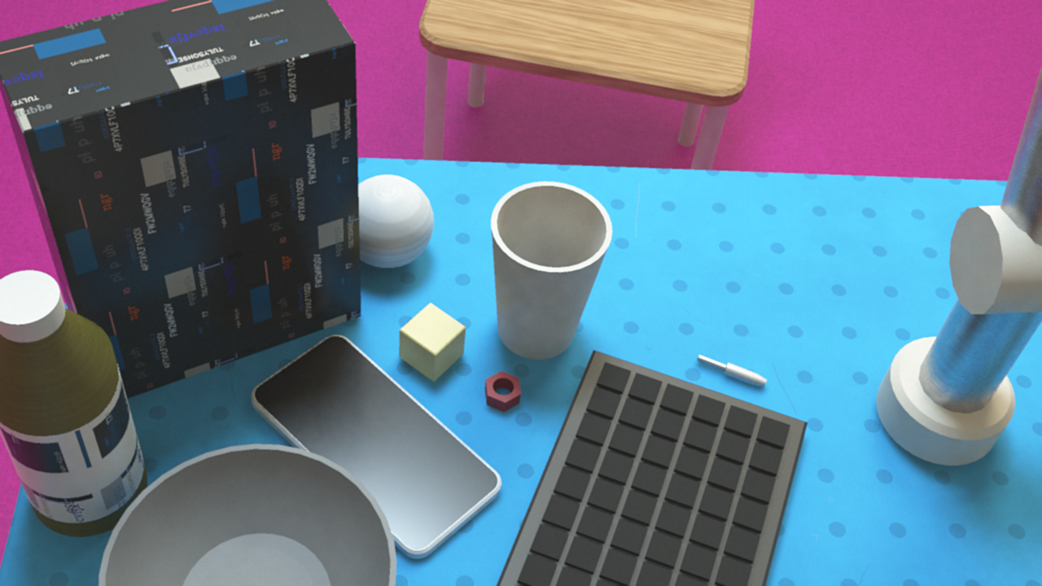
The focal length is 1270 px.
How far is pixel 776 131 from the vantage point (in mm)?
2288

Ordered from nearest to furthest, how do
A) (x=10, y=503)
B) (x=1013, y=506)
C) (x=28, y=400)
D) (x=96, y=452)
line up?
1. (x=28, y=400)
2. (x=96, y=452)
3. (x=1013, y=506)
4. (x=10, y=503)

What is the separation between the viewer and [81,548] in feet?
2.152

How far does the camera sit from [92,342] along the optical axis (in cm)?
58.5

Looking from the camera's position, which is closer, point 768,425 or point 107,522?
point 107,522

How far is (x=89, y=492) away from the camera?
63.0 centimetres

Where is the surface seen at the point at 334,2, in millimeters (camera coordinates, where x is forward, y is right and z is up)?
(2413, -352, 551)

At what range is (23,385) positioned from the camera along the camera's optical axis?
56.7 cm

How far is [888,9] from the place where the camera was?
2.544 meters

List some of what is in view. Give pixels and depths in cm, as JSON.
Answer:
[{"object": "plug", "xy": [735, 372], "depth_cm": 75.5}, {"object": "box", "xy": [194, 176], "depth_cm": 61.5}]

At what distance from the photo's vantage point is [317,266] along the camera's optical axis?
71.1 cm

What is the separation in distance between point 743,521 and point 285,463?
244 millimetres

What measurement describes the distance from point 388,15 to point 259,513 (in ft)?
6.083

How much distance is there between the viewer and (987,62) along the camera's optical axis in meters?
2.464

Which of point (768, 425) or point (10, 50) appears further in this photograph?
point (768, 425)

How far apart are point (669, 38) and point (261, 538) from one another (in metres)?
1.191

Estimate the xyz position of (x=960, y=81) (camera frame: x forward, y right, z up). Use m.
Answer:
(2.420, 0.835, 0.401)

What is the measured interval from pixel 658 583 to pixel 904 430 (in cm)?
18.0
